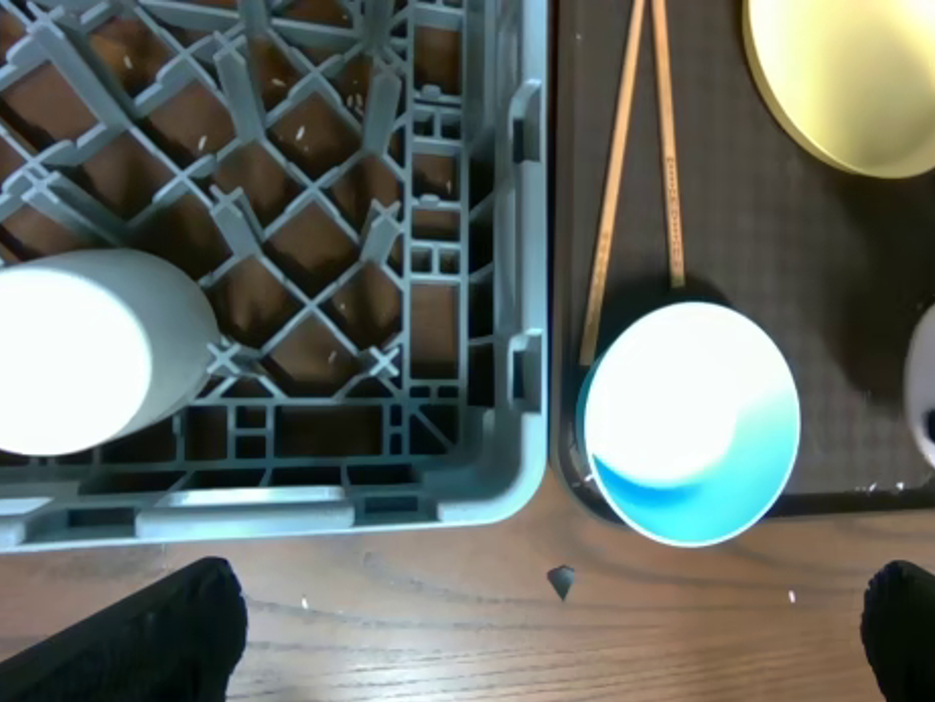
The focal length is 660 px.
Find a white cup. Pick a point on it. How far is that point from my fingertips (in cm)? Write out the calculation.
Where the fingertips would meet: at (539, 598), depth ≈ 9.5 cm
White cup: at (41, 349), depth ≈ 19.0 cm
Ahead = object depth - fingertip depth = 19.0 - 9.5 = 9.5 cm
Right of the fingertips ≈ -14.6 cm
Down from the fingertips ≈ -3.8 cm
Total distance = √(ahead² + right² + down²) = √(9.5² + (-14.6)² + (-3.8)²) = 17.8 cm
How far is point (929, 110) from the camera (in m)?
0.428
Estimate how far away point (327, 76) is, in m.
0.303
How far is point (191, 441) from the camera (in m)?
0.283
